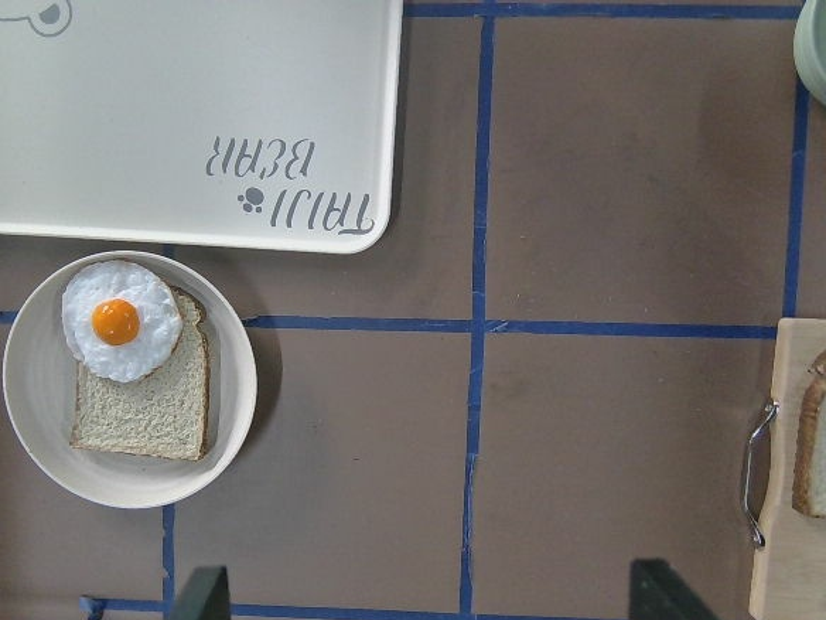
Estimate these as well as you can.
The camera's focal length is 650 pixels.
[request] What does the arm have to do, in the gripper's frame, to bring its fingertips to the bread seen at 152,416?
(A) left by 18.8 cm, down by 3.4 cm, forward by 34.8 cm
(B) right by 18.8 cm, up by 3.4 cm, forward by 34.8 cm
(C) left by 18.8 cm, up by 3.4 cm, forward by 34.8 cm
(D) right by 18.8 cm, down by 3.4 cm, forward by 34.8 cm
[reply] (A) left by 18.8 cm, down by 3.4 cm, forward by 34.8 cm
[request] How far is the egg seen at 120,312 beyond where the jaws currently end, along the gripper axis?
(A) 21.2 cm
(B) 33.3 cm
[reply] (B) 33.3 cm
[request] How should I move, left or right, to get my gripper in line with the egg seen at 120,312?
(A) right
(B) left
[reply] (B) left
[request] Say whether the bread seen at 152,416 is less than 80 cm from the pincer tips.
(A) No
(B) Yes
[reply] (B) Yes
